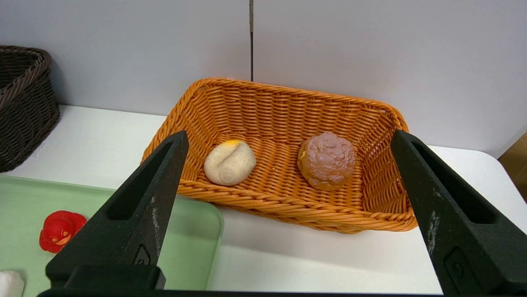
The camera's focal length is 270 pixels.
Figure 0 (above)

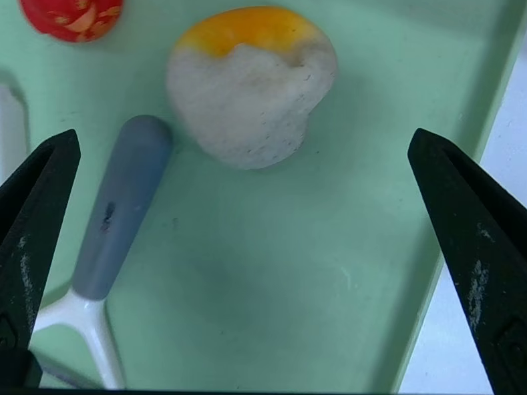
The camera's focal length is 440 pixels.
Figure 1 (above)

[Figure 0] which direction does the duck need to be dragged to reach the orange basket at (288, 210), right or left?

right

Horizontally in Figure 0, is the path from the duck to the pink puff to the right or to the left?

right

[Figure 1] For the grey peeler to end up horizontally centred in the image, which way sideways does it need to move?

right

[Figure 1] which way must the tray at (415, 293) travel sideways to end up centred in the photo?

left

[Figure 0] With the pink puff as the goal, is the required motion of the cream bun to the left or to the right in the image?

right

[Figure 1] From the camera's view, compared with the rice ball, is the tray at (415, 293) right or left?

right

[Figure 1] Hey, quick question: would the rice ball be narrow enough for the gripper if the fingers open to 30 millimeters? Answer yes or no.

No.

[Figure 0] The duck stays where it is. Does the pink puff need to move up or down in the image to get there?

down

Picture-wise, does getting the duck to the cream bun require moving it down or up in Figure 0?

up

